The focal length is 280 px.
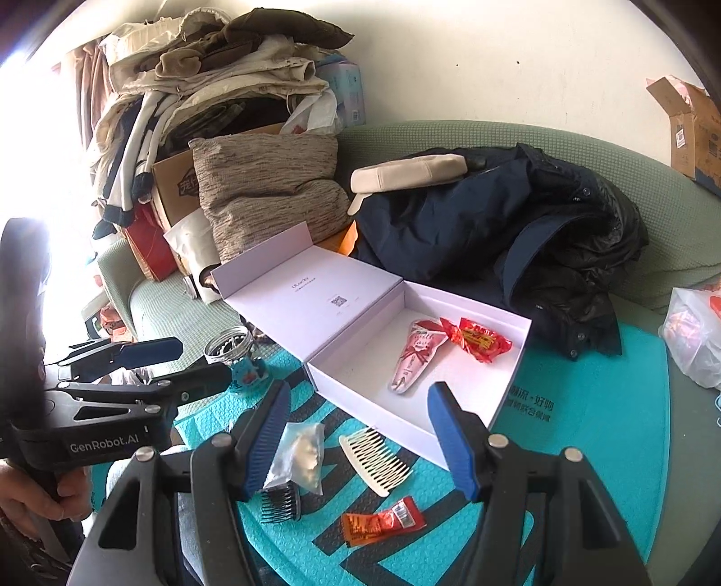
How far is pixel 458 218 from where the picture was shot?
36.0 centimetres

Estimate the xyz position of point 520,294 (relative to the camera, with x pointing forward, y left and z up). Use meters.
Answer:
(0.360, -0.240, 0.025)

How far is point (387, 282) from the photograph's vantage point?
45.3 cm

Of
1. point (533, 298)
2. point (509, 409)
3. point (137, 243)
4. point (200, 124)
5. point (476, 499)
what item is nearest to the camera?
point (476, 499)

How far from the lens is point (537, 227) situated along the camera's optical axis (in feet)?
1.02

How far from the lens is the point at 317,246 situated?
1.901 ft

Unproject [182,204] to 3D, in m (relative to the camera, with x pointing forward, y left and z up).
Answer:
(0.525, 0.417, 0.253)

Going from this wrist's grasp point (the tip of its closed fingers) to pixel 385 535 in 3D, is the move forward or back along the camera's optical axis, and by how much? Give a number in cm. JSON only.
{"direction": "forward", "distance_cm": 7.4}

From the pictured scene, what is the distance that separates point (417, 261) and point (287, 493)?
0.36 m

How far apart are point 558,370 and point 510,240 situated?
8.21 inches

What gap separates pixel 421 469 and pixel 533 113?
81.3 centimetres

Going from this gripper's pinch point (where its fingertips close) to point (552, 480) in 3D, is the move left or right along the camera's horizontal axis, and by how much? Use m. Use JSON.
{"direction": "right", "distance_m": 0.059}

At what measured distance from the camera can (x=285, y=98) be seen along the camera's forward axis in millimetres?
607

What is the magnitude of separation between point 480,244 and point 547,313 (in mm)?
146

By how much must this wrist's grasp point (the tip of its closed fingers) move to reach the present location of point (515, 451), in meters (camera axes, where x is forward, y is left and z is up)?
(-0.062, -0.047, -0.007)

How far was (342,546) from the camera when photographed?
199mm

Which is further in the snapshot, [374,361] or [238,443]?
[374,361]

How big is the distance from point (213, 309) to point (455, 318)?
1.755 ft

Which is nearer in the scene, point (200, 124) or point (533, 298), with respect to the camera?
point (533, 298)

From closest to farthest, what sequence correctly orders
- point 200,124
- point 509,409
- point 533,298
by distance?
point 509,409
point 533,298
point 200,124

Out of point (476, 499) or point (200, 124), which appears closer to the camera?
point (476, 499)

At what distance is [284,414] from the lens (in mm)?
107

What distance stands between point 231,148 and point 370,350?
19.08 inches

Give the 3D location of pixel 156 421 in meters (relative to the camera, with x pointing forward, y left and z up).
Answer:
(0.084, 0.082, -0.045)

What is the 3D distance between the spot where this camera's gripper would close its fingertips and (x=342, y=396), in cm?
20.3

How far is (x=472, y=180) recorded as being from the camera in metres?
0.37

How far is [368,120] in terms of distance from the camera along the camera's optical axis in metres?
0.78
